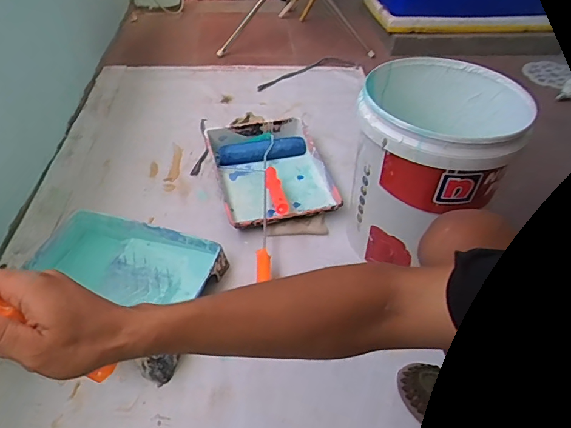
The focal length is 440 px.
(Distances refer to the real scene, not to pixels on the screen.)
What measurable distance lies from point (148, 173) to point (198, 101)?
1.060 feet

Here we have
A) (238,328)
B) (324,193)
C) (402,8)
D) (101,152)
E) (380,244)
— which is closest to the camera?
(238,328)

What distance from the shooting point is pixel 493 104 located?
80.6cm

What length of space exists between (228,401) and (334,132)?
2.641 feet

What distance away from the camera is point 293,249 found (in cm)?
95.2

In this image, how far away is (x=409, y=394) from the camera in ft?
2.314

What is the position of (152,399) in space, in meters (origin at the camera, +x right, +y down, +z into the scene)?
(-0.213, 0.298, 0.703)

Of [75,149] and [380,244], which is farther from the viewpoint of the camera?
[75,149]

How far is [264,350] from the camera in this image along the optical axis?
37.9 cm

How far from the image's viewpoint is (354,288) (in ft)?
1.261

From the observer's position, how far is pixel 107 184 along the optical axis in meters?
1.073

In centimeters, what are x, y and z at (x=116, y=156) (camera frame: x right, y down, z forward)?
(-44.3, -15.1, 115.0)

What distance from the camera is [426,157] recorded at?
0.687 m

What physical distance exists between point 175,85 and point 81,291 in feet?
3.833

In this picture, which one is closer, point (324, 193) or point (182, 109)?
point (324, 193)

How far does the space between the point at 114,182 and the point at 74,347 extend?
831 mm

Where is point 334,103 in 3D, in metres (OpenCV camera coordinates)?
(0.157, -0.359, 1.419)

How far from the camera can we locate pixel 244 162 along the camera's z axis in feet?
3.678

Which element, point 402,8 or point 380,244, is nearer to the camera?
point 380,244

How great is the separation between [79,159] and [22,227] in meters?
0.247

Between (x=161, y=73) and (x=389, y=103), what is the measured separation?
903 mm

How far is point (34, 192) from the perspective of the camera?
104.5 cm

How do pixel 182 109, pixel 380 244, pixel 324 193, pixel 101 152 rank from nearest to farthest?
pixel 380 244 → pixel 324 193 → pixel 101 152 → pixel 182 109
